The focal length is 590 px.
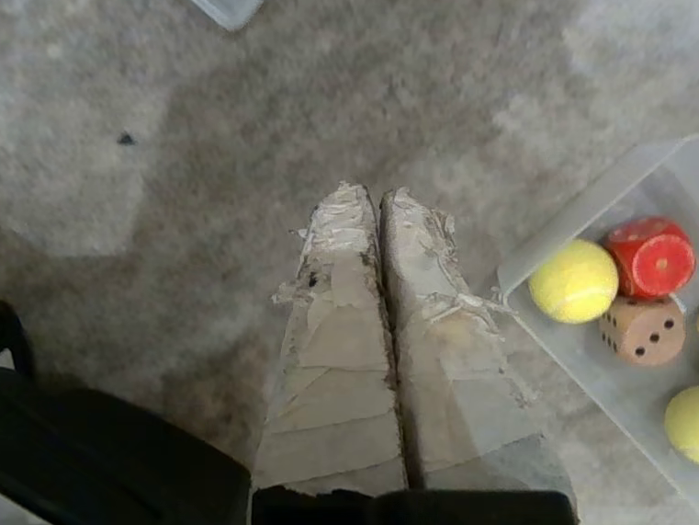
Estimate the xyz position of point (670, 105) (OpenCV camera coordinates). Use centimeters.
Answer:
(25.1, -12.4, 46.4)

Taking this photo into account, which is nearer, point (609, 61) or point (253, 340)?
point (609, 61)

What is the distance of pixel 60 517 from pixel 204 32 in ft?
1.153

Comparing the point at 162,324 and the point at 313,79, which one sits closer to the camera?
the point at 313,79

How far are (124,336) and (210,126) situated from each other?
0.203 metres

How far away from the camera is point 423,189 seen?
47.9 centimetres

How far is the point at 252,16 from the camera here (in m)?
0.450

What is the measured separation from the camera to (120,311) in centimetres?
50.9

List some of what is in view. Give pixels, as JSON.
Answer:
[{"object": "box", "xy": [663, 174]}]

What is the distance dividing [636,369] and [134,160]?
1.514 ft

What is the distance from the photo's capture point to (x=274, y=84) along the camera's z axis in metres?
0.462

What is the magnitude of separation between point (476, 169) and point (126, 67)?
11.57 inches

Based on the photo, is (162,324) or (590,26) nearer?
(590,26)

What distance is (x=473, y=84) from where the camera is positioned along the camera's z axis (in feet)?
1.511

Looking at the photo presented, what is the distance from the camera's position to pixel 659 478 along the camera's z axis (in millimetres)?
544

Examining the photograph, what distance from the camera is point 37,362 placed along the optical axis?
0.523 meters

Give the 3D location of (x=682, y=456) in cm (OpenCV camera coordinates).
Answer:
(27.6, 16.0, 50.1)

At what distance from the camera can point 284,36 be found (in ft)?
1.485
